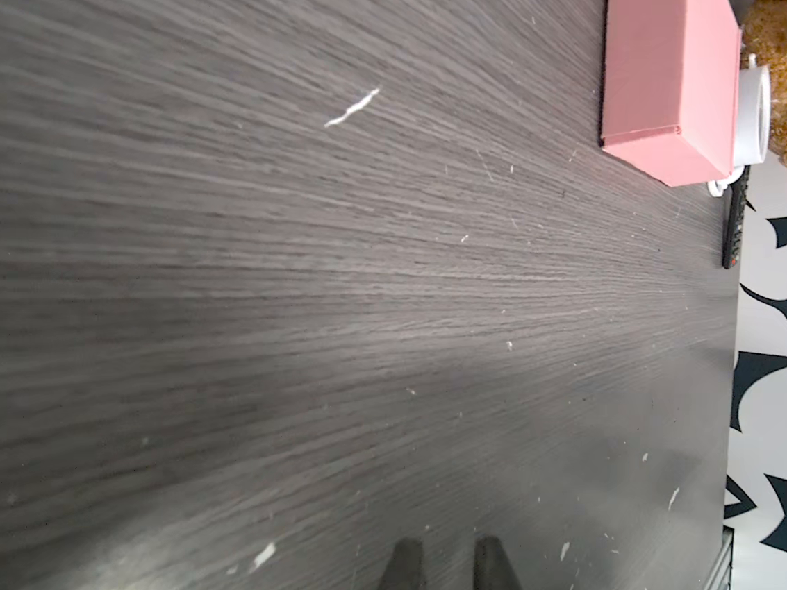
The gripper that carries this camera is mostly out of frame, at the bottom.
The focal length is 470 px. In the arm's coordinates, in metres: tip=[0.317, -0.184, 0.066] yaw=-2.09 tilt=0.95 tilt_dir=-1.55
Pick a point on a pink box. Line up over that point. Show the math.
Pink box: pixel (672, 32)
Where the gripper would land: (299, 497)
Gap right in the picture: about 0.191 m
Gap up in the picture: about 0.176 m
Picture right, in the arm's axes = (cos(yaw), sin(yaw)) = (cos(-2.09), sin(-2.09)) = (-0.496, -0.868)
Picture up, in the arm's axes = (-sin(yaw), cos(yaw)) = (0.868, -0.496)
Move = gap right * picture right + gap up * picture up = 0.191 * (-0.496, -0.868) + 0.176 * (0.868, -0.496) = (0.058, -0.253) m
Target = tip + move = (0.317, -0.184) + (0.058, -0.253) = (0.375, -0.437) m
Length of the move = sqrt(0.058^2 + (-0.253)^2) = 0.260 m
Lined up before the move (within 0.02 m)? 0.260 >= 0.02, so no
